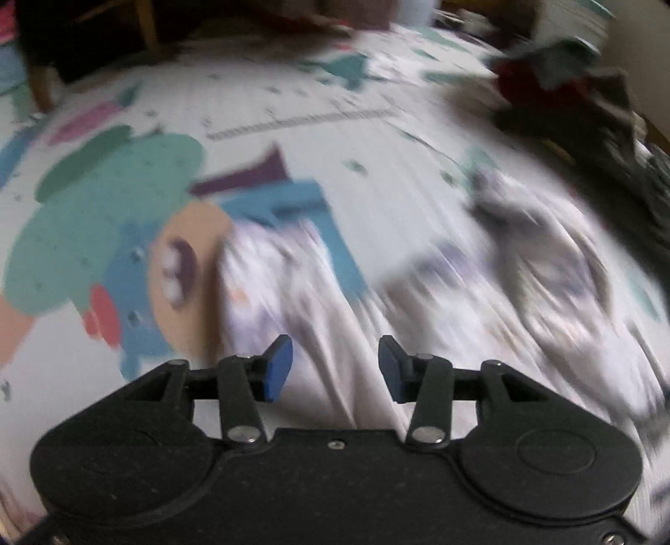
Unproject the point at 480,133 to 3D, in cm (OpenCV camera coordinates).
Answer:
(23.9, -23.1, 44.5)

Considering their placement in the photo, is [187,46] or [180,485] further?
[187,46]

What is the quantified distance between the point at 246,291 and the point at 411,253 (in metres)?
0.159

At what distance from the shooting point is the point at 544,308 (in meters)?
0.260

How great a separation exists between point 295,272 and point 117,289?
18.1 cm

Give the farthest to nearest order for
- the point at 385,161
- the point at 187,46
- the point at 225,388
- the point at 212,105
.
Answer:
1. the point at 187,46
2. the point at 212,105
3. the point at 385,161
4. the point at 225,388

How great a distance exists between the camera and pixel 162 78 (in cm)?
52.0

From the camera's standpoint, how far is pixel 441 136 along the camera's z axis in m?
0.421

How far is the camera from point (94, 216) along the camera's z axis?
299mm

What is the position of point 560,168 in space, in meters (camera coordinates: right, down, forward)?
(0.395, -0.185, 0.429)

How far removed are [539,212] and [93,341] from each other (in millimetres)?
456

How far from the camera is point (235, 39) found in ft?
1.982

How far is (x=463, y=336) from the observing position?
0.232m

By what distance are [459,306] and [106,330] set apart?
0.316 metres

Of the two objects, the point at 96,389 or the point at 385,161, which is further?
the point at 385,161

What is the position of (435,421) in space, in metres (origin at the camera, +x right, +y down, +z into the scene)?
(0.023, 0.034, 0.064)

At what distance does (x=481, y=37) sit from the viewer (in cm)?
94.0

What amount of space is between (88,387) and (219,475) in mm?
254

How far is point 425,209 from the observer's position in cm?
33.1

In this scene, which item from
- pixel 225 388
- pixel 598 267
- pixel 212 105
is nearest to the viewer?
pixel 225 388

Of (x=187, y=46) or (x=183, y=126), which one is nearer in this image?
(x=183, y=126)

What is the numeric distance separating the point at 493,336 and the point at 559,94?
1.398ft

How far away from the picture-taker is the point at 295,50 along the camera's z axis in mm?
600
